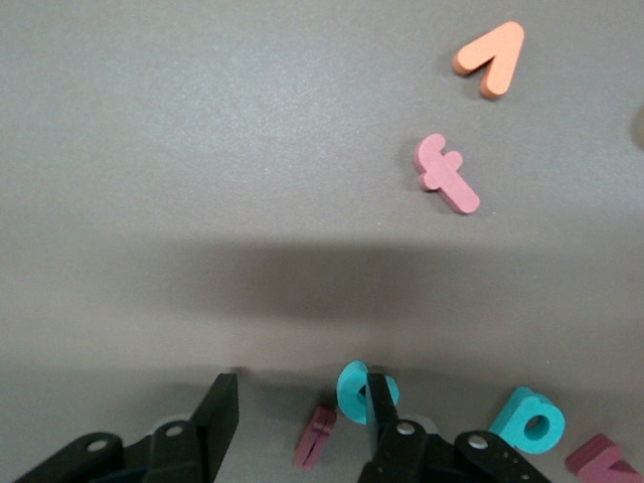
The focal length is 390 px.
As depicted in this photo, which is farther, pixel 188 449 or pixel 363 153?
pixel 363 153

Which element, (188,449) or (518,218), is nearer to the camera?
(188,449)

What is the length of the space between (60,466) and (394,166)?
0.456 feet

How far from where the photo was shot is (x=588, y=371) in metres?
0.167

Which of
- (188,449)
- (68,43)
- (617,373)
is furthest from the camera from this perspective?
(617,373)

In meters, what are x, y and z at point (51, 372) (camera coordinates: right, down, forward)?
(-0.113, 0.052, 0.160)

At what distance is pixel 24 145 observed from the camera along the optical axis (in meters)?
0.147

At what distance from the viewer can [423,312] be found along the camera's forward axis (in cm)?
16.1

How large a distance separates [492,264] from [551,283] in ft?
0.089

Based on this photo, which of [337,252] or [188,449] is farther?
[337,252]

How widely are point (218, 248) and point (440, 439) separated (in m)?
0.121

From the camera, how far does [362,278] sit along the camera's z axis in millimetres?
158

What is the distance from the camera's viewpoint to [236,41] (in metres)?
0.144

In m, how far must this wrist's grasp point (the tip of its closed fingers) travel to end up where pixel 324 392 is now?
0.010

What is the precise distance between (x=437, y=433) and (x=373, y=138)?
0.415ft

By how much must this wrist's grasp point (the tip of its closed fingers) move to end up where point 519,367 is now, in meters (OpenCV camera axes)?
(0.094, -0.010, 0.002)

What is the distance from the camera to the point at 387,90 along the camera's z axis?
149 millimetres

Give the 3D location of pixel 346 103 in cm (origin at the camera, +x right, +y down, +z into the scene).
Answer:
(0.8, -5.5, 14.9)

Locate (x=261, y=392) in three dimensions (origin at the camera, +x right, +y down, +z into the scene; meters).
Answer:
(-0.027, 0.062, 0.164)

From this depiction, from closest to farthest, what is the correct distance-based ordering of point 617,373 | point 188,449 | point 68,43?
point 188,449 < point 68,43 < point 617,373

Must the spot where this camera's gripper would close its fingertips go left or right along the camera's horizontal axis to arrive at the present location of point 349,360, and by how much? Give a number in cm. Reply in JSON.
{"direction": "right", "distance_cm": 2.1}

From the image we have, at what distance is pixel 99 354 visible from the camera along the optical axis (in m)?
0.159

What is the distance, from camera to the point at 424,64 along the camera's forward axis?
0.148 m

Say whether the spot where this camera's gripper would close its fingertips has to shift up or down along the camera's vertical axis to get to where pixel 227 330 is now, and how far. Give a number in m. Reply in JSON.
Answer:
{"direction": "up", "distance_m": 0.028}

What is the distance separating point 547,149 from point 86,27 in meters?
0.182

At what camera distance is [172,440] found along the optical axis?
0.360 feet

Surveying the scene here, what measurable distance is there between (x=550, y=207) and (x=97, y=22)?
188 millimetres
